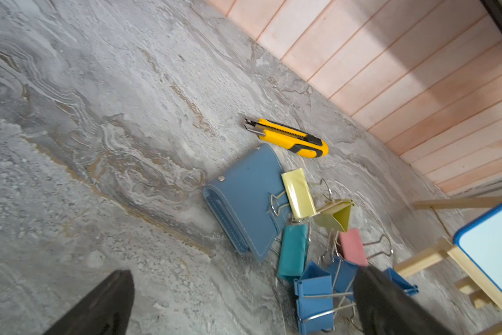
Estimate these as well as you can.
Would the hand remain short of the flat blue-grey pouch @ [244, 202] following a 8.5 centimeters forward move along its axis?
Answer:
yes
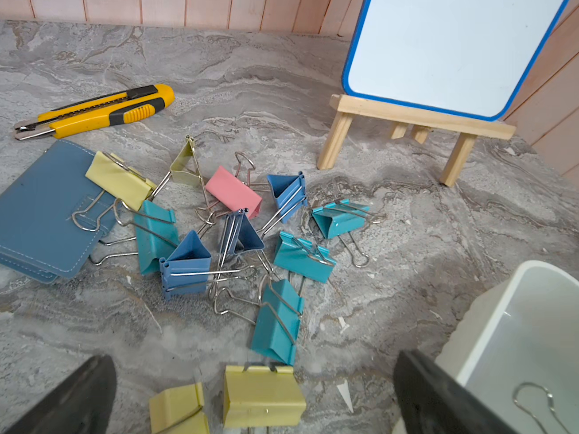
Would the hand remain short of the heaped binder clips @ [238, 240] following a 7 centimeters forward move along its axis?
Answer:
yes
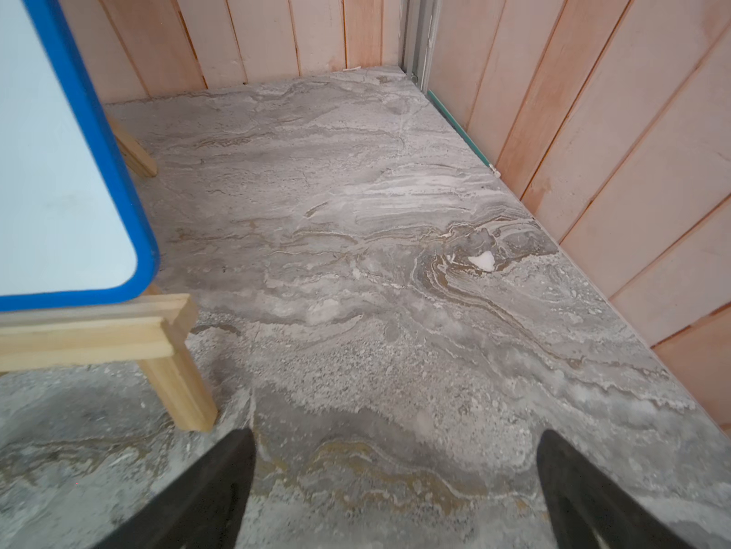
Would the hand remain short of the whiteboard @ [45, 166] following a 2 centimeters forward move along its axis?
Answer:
yes
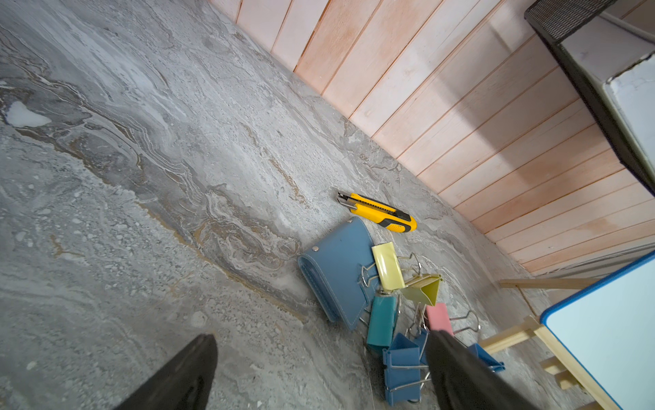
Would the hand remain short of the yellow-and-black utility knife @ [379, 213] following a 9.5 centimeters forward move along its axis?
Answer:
yes
